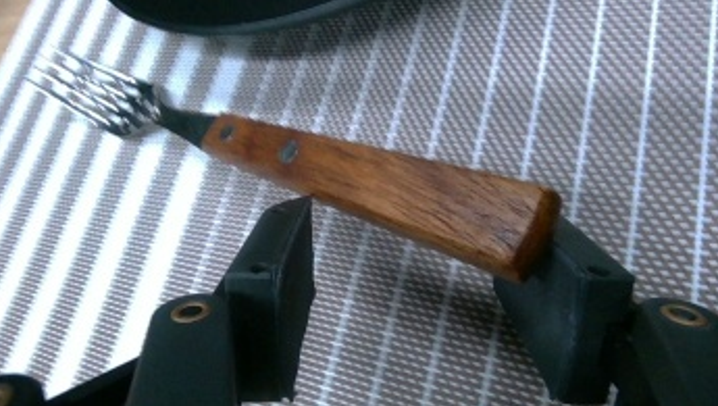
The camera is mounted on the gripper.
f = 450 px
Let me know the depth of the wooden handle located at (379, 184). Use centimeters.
~8.3 centimeters

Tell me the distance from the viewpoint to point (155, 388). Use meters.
~0.053 meters

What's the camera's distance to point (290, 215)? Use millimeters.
~90 millimeters

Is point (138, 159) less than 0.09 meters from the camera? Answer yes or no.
No

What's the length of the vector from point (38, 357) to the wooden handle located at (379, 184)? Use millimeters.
~144 millimeters

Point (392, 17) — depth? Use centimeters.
~14.8 centimeters

